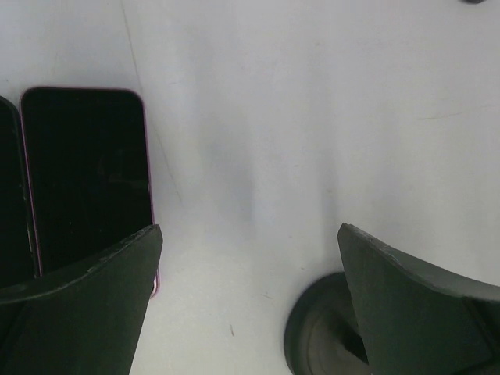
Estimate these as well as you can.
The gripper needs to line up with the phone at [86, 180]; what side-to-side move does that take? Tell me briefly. I'd say 11 centimeters left.
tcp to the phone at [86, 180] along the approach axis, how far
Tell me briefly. Roughly 6 centimeters ahead of the tips.
